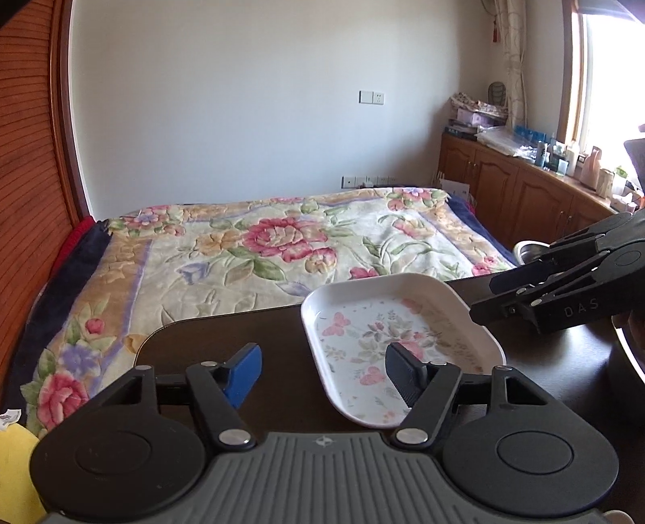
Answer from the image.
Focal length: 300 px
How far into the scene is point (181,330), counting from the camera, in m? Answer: 0.251 meters
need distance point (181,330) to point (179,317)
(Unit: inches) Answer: 16.5 inches
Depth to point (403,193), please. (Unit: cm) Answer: 127.2 centimeters
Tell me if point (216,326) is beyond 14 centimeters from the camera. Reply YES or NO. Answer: YES
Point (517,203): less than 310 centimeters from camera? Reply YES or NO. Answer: YES
